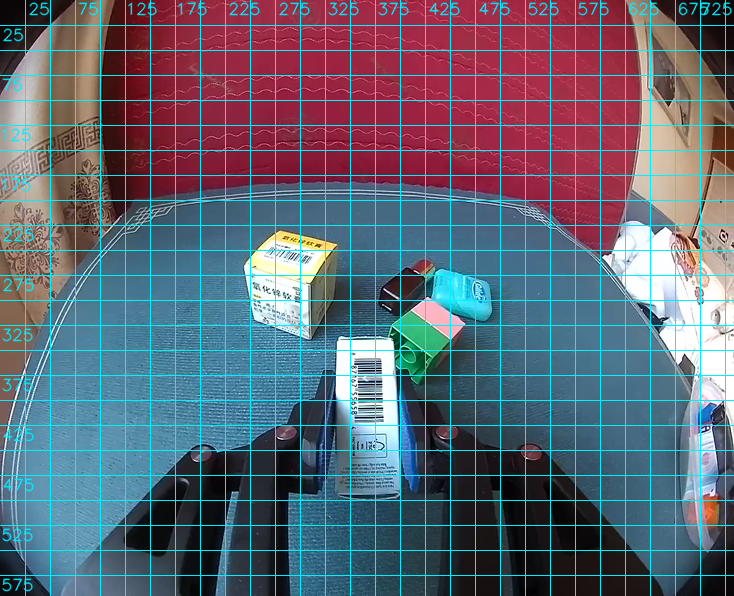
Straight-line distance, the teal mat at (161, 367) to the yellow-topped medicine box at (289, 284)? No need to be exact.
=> 11 cm
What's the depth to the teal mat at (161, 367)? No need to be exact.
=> 15 cm
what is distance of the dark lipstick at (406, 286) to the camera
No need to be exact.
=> 21 cm
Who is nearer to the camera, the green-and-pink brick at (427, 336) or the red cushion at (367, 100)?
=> The green-and-pink brick
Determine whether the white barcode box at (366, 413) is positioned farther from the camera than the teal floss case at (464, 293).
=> No
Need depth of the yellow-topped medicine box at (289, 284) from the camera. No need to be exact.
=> 16 cm
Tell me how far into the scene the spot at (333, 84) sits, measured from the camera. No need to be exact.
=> 36 cm
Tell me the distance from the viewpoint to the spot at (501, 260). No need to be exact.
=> 30 cm
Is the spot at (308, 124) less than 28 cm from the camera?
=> No
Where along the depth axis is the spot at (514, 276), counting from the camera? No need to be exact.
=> 27 cm
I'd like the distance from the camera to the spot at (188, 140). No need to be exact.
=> 35 cm
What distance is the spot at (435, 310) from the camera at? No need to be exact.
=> 17 cm
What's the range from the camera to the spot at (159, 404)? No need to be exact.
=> 13 cm
